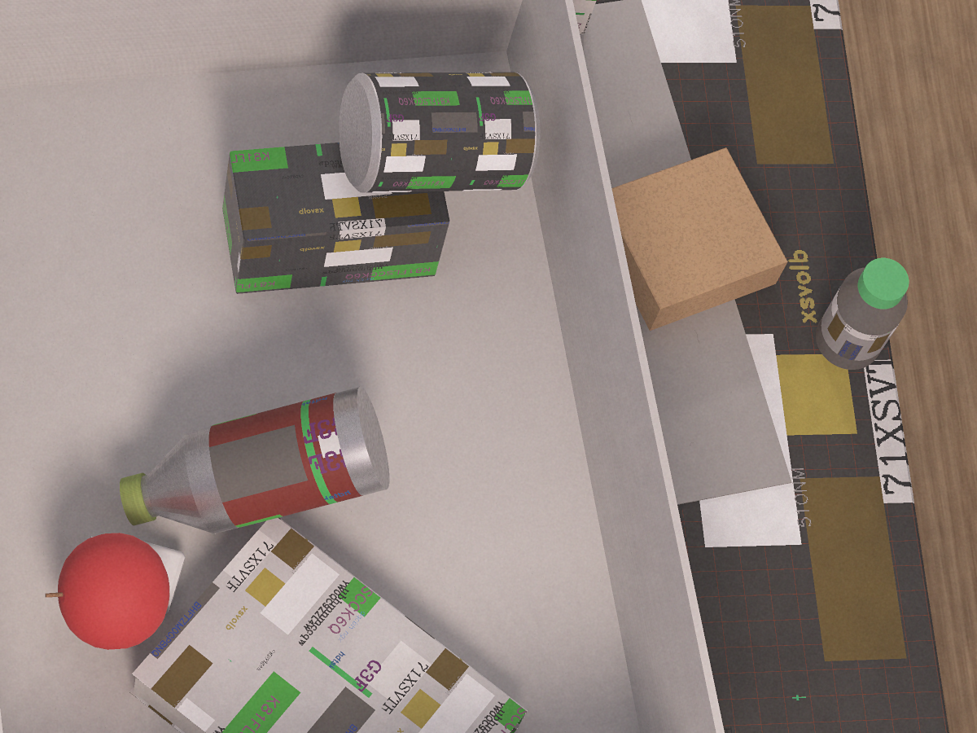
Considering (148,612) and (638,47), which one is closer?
(148,612)

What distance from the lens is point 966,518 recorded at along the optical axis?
2.771 metres

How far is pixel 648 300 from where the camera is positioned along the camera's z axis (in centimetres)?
194.7

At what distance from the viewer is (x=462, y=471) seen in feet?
6.235

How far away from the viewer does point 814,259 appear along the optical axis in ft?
6.583

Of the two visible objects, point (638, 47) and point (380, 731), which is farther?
point (638, 47)

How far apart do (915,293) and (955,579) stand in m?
0.289

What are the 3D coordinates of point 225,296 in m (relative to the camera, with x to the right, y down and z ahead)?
(-0.168, -0.045, 1.925)

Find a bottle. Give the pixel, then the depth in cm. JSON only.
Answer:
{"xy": [265, 466], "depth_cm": 178.5}

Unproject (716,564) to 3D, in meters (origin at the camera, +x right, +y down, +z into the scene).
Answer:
(0.145, 0.126, 1.906)

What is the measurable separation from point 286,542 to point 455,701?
5.58 inches

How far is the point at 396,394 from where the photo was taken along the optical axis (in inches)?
75.40

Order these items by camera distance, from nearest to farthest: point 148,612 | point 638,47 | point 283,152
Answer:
point 148,612 → point 283,152 → point 638,47

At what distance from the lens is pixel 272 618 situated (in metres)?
1.804

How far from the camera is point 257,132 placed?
1977 mm

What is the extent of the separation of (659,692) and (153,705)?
304 millimetres

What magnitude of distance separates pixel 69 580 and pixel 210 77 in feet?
1.297

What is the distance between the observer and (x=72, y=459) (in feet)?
6.115
